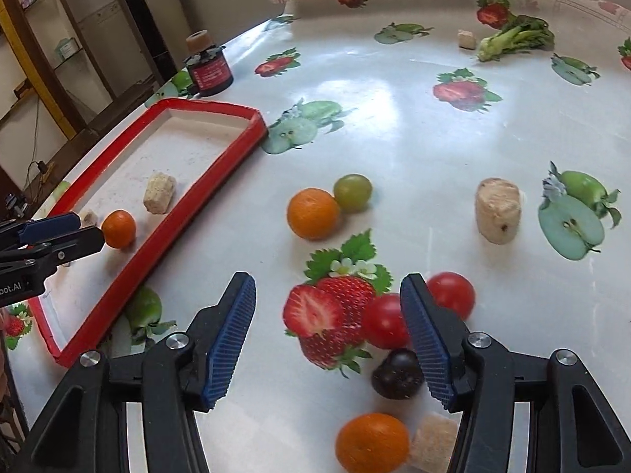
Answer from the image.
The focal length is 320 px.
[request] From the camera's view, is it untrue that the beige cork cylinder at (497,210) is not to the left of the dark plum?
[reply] no
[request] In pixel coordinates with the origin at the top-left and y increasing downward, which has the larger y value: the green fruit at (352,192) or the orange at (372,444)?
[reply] the orange
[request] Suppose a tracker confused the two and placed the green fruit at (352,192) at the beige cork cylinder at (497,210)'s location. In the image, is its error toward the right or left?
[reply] right
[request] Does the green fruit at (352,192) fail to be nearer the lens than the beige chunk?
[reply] yes
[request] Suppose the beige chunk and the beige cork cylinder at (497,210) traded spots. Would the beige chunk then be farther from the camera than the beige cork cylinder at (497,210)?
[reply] yes
